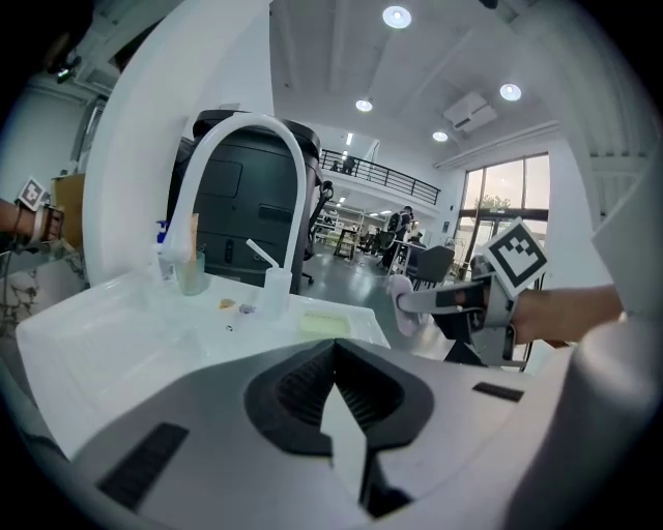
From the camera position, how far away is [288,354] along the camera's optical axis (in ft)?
0.255

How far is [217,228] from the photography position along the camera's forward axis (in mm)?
454

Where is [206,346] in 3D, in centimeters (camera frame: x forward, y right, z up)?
(20.5, -21.4, -14.1)

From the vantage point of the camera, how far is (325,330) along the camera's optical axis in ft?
1.031

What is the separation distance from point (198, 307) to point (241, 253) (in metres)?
0.265

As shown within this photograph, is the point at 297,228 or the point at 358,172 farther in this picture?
the point at 358,172

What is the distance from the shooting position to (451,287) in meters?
0.150

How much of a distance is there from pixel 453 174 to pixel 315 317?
7.777 m

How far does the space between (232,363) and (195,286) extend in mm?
365

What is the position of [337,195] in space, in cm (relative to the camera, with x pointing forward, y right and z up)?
(570.1, 18.2, 262.1)

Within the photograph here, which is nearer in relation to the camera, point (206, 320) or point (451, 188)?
point (206, 320)

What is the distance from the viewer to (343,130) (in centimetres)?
436.5

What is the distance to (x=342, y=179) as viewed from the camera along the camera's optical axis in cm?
530.3

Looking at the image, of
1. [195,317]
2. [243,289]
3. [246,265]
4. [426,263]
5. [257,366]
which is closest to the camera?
[257,366]

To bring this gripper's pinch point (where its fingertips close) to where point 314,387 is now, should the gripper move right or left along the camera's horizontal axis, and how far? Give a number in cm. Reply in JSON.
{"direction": "left", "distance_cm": 1.9}

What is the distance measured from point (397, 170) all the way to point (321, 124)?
128.47 inches

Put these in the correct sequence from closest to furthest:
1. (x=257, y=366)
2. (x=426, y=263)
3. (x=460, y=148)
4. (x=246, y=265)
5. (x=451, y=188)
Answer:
1. (x=257, y=366)
2. (x=246, y=265)
3. (x=426, y=263)
4. (x=460, y=148)
5. (x=451, y=188)

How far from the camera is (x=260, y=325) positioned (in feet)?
0.973

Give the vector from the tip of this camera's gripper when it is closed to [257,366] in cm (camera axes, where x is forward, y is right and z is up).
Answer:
(-4.7, -4.4, 0.3)

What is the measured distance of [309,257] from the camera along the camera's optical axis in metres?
1.572

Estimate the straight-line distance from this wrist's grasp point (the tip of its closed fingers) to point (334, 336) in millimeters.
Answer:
215

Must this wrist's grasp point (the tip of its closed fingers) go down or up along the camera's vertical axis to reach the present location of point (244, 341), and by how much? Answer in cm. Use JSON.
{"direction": "down", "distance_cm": 9.0}

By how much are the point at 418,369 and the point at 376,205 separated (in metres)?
6.454

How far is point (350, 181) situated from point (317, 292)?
5.052 m

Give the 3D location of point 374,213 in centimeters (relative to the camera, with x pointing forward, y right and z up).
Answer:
(590.0, 165.8, 196.2)

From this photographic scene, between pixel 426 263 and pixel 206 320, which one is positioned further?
pixel 426 263

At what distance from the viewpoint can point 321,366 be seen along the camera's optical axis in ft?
0.277
